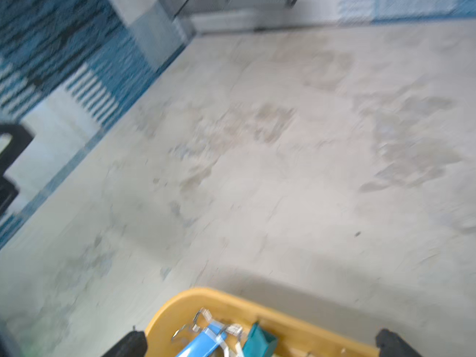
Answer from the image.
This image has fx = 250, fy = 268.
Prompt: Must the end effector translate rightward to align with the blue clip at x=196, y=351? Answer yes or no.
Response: No.

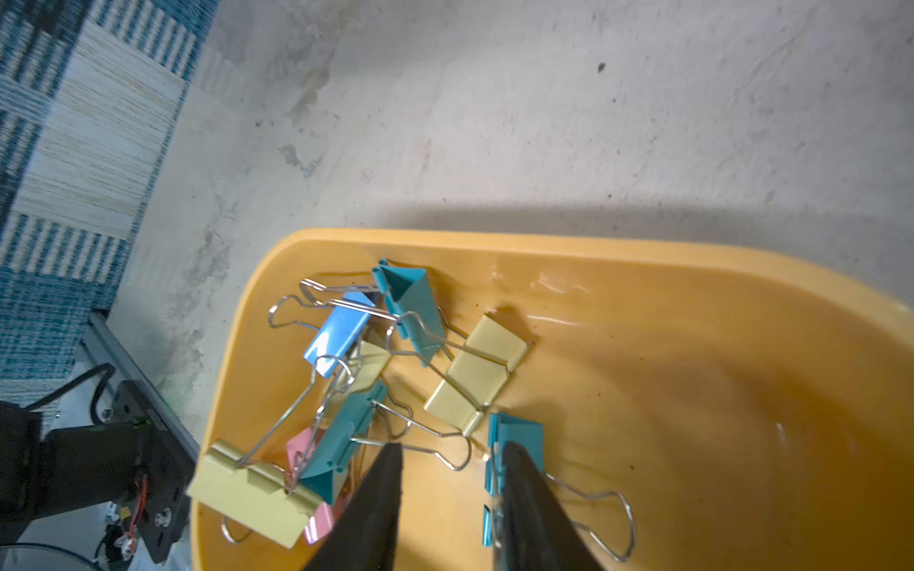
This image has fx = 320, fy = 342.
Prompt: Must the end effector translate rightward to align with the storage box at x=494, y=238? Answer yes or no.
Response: Yes.

